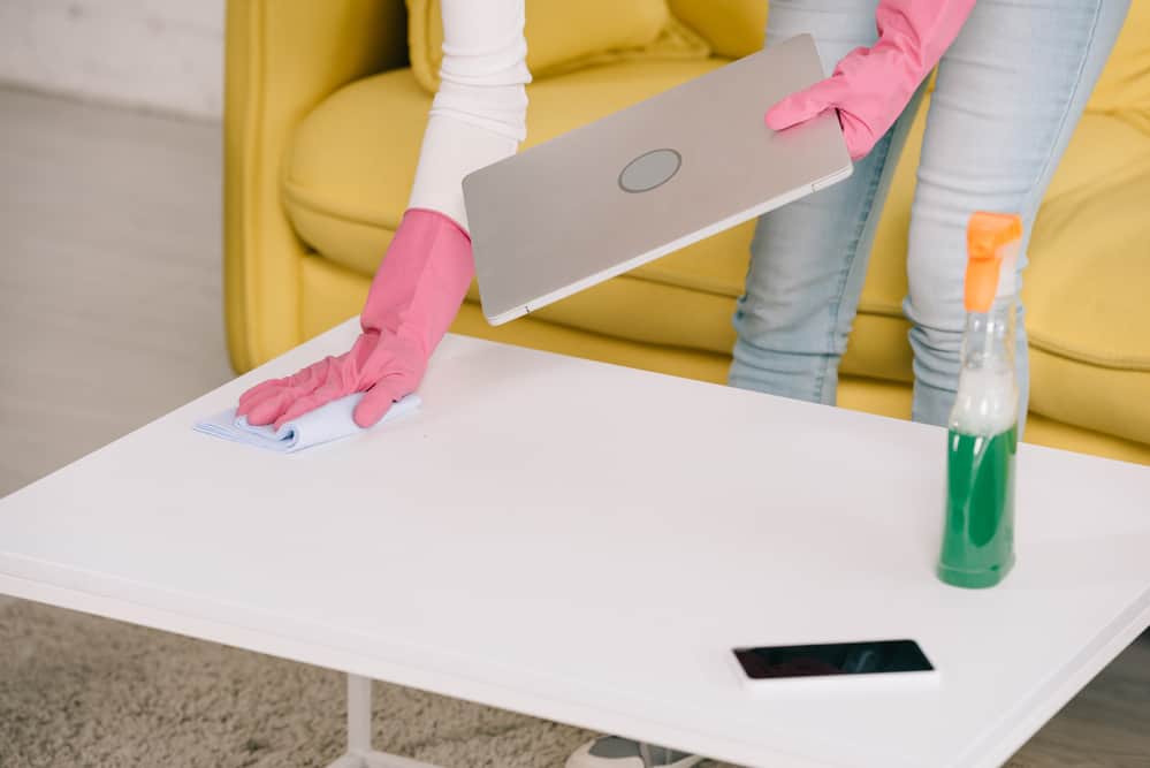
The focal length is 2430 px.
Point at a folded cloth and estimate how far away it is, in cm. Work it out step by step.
Location: (299, 426)
Endpoints: (198, 431), (417, 408)
Size in pixels = sqrt((417 - 198)**2 + (431 - 408)**2) = 220 px
True size ~ 17.3 cm
Distance from the camera = focal length * true size / size in pixels = 2430 * 17.3 / 220 = 191.1 cm
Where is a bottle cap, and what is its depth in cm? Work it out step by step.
Location: (989, 256)
Endpoints: (976, 311), (999, 213)
Size in pixels = sqrt((999 - 976)**2 + (311 - 213)**2) = 101 px
True size ~ 6.6 cm
Distance from the camera = focal length * true size / size in pixels = 2430 * 6.6 / 101 = 158.8 cm
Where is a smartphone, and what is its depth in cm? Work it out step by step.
Location: (835, 661)
Endpoints: (738, 663), (929, 661)
Size in pixels = sqrt((929 - 738)**2 + (663 - 661)**2) = 191 px
True size ~ 12.4 cm
Distance from the camera = focal length * true size / size in pixels = 2430 * 12.4 / 191 = 157.8 cm
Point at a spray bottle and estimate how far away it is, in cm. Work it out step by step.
Location: (983, 412)
Endpoints: (973, 585), (997, 215)
Size in pixels = sqrt((997 - 973)**2 + (585 - 215)**2) = 371 px
True size ~ 25.0 cm
Distance from the camera = focal length * true size / size in pixels = 2430 * 25.0 / 371 = 163.7 cm
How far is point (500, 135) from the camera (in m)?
2.13
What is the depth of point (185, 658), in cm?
239.7
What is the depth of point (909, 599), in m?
1.68
